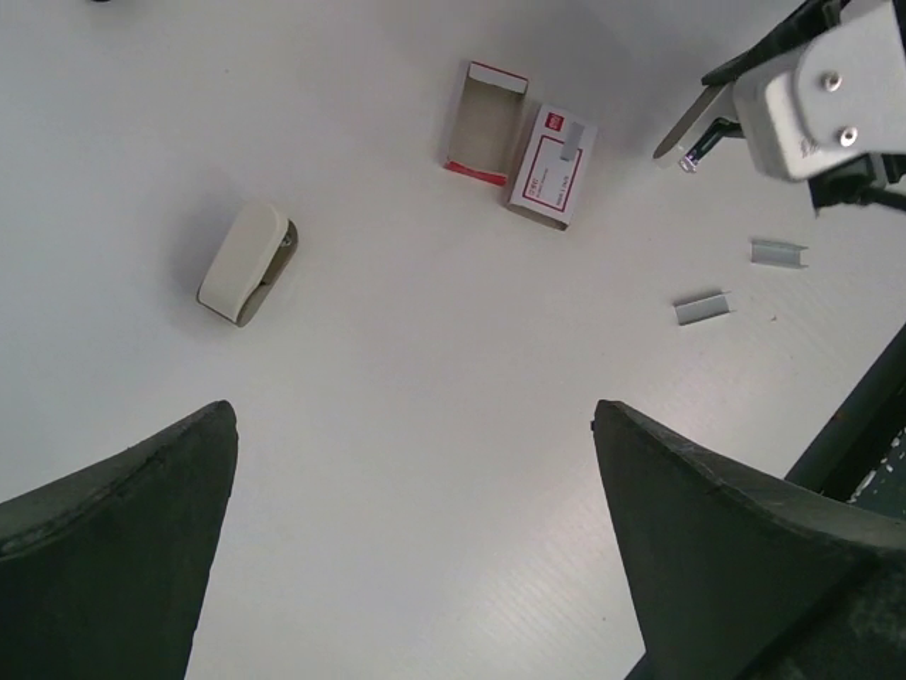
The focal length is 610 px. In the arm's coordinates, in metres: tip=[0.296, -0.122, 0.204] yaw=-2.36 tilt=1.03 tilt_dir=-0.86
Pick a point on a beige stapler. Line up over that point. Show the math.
Beige stapler: pixel (247, 262)
Going straight down, the gripper lands at: (378, 425)
Gap right in the picture ≈ -0.067 m
Gap up in the picture ≈ 0.080 m
Picture right, in the arm's axes = (cos(yaw), sin(yaw)) = (cos(-2.36), sin(-2.36)) = (-0.710, -0.704)
Picture up, in the arm's axes = (-sin(yaw), cos(yaw)) = (0.704, -0.710)
Move = gap right × picture right + gap up × picture up = -0.067 × (-0.710, -0.704) + 0.080 × (0.704, -0.710) = (0.104, -0.010) m
New position = tip + move = (0.296, -0.122) + (0.104, -0.010) = (0.400, -0.132) m
Length of the move = √(0.104² + (-0.010)²) = 0.104 m
Lined up to begin with (within 0.02 m)? 0.104 ≥ 0.02, so no
